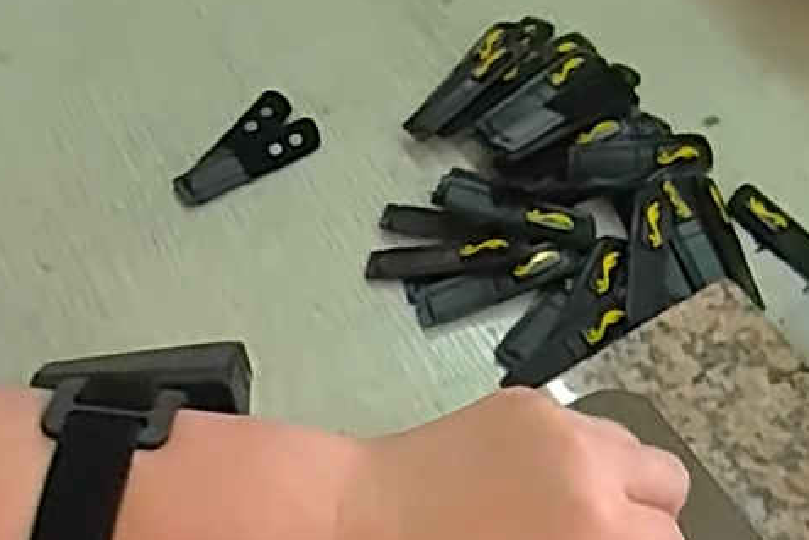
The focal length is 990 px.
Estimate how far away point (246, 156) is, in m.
0.520
